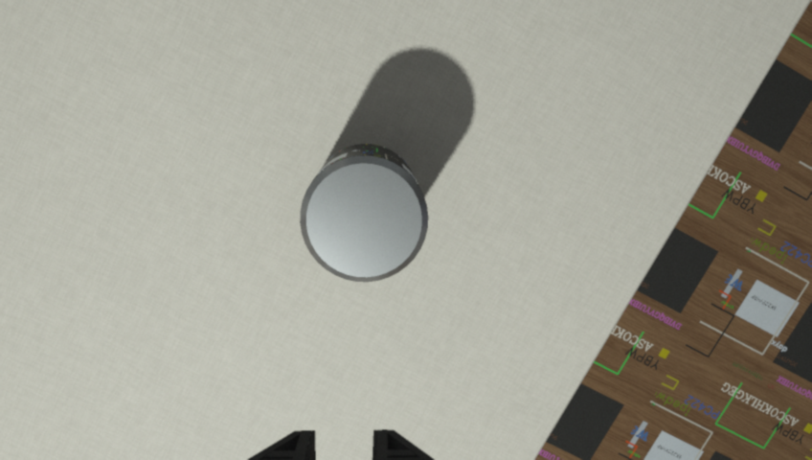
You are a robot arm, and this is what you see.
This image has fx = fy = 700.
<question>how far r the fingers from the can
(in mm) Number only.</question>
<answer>248</answer>
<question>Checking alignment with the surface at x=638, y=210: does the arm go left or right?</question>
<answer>right</answer>
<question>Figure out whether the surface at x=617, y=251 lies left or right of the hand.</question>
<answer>right</answer>
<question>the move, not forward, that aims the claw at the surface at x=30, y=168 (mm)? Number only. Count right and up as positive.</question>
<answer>-242, +29</answer>
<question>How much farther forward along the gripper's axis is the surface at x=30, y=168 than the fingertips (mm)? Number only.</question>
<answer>353</answer>
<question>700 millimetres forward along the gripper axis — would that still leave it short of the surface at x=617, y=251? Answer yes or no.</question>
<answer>No.</answer>
